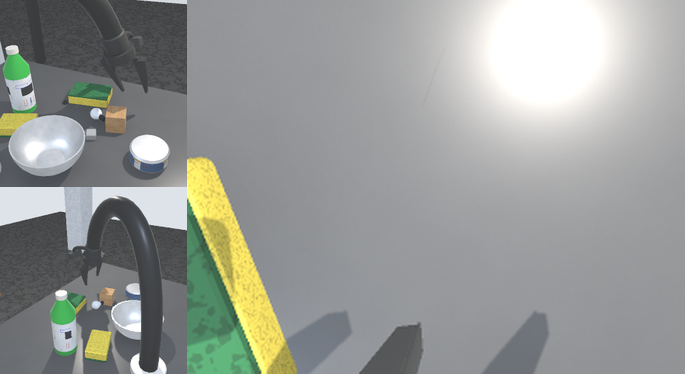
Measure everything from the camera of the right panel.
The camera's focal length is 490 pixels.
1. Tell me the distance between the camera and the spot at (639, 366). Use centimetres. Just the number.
17.5
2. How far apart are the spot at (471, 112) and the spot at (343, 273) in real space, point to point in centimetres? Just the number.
6.6
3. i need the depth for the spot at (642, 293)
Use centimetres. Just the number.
17.2
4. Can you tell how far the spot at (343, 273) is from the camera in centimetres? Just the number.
16.3
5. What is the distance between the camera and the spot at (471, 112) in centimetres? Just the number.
16.0
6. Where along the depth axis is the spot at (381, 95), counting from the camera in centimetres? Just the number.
15.7
